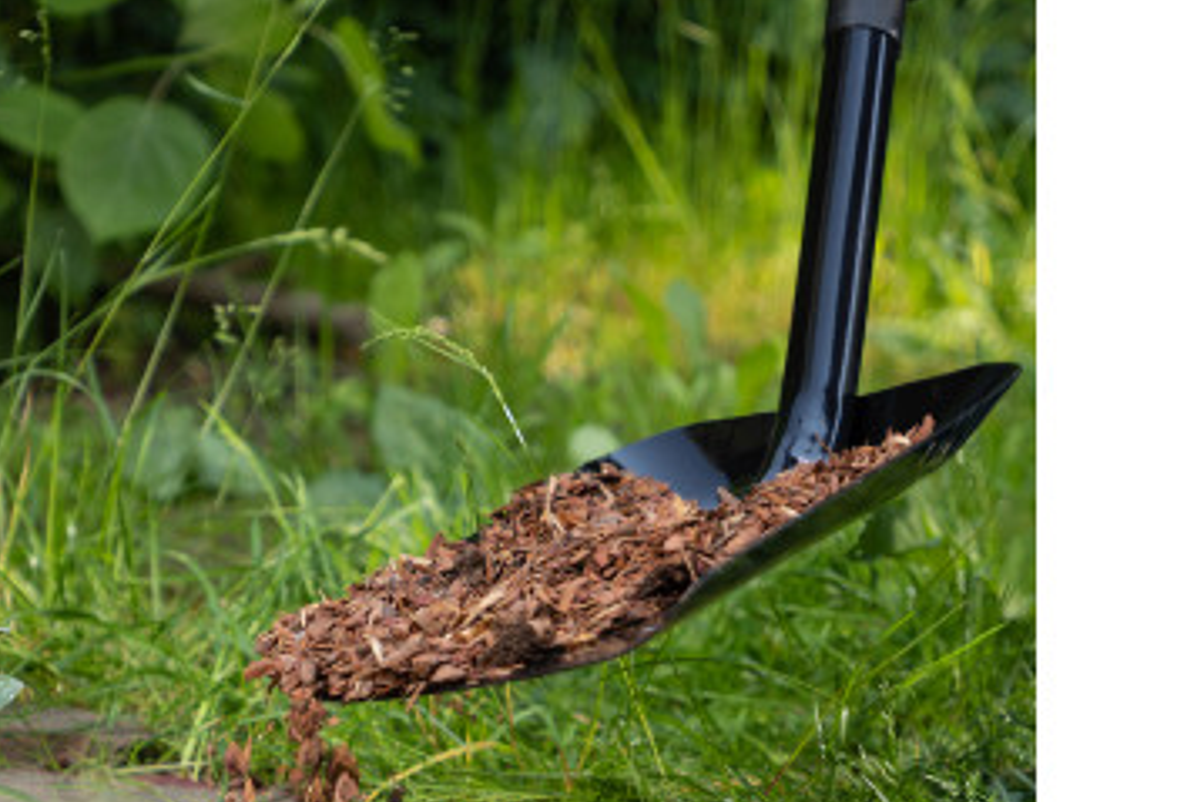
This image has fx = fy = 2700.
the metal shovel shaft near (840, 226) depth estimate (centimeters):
140.5
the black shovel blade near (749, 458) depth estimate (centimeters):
145.9
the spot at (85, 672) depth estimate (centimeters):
165.2
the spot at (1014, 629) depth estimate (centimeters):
166.1
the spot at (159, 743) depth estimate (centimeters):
160.5
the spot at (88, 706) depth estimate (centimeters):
163.5
